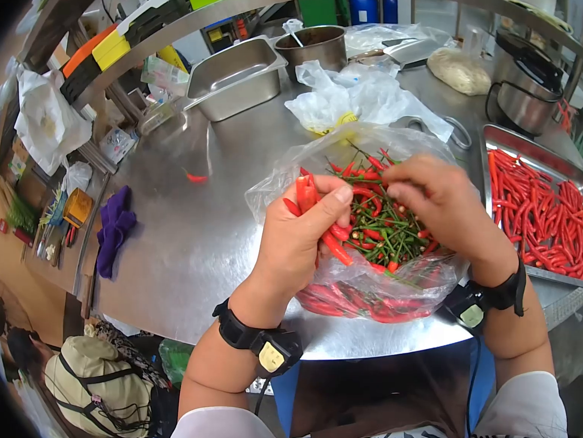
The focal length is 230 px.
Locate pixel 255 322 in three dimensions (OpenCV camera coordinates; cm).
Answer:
(-3.8, 10.4, 21.3)

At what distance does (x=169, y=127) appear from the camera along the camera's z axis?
63.5cm

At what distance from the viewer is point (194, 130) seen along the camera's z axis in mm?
579

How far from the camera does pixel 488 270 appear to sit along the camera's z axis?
0.16 m

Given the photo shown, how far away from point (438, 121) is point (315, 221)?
360mm

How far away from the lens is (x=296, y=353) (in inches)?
7.58

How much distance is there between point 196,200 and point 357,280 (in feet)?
1.14

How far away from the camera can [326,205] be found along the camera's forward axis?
0.610 feet

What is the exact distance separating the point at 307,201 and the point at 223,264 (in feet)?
0.73

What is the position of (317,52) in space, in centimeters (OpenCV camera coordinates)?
(5.3, -39.9, 44.8)

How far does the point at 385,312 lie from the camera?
0.732ft

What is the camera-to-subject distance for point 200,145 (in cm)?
52.6

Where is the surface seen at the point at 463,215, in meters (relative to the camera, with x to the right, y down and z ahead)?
(0.148, -0.001, 0.160)

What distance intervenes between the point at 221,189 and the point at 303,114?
0.22m

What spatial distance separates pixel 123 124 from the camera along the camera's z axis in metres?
0.73

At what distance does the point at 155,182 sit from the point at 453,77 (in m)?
0.79

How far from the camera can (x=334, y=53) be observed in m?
0.46

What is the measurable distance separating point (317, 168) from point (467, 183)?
215 millimetres
